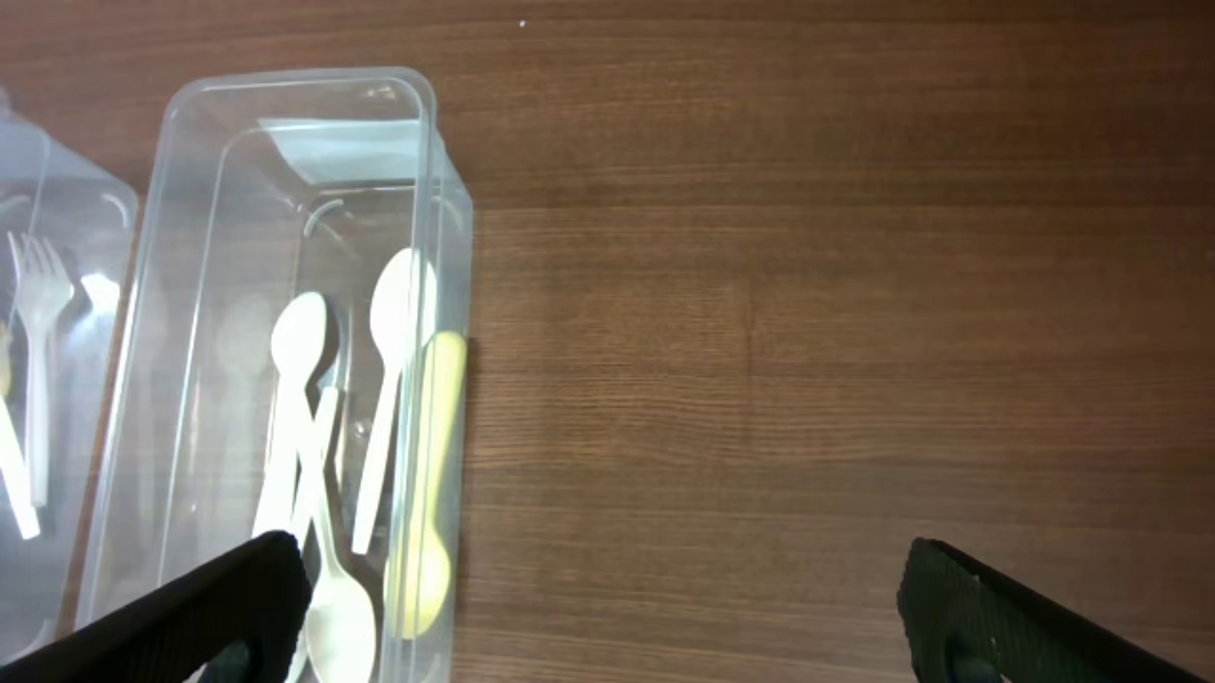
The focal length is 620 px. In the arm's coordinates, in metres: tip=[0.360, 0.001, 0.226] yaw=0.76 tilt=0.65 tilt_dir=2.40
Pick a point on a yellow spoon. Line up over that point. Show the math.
Yellow spoon: at (428, 566)
Spot straight below the gripper: (629, 505)
Offset right in the image ≈ -0.103 m
Offset up in the image ≈ -0.032 m
Image right, in the arm's axes = (cos(yaw), sin(yaw)) = (cos(0.76), sin(0.76)) = (0.725, 0.689)
Image up, in the arm's axes = (-sin(yaw), cos(yaw)) = (-0.689, 0.725)
Move = offset right * image right + offset up * image up = -0.103 * (0.725, 0.689) + (-0.032) * (-0.689, 0.725) = (-0.053, -0.094) m
Target = tip + move = (0.360, 0.001) + (-0.053, -0.094) = (0.307, -0.093) m
Distance to move = sqrt((-0.053)^2 + (-0.094)^2) = 0.108 m
Already lined up (within 0.02 m)? 0.108 >= 0.02, so no
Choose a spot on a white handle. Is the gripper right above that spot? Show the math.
White handle: at (376, 473)
Spot straight below the gripper: (629, 505)
Offset right in the image ≈ -0.138 m
Offset up in the image ≈ 0.016 m
Image right, in the arm's axes = (cos(yaw), sin(yaw)) = (cos(0.76), sin(0.76)) = (0.725, 0.689)
Image up, in the arm's axes = (-sin(yaw), cos(yaw)) = (-0.689, 0.725)
Move = offset right * image right + offset up * image up = -0.138 * (0.725, 0.689) + 0.016 * (-0.689, 0.725) = (-0.111, -0.083) m
Target = tip + move = (0.360, 0.001) + (-0.111, -0.083) = (0.249, -0.082) m
Distance to move = sqrt((-0.111)^2 + (-0.083)^2) = 0.139 m
Lined up (within 0.02 m)? 0.139 >= 0.02, so no
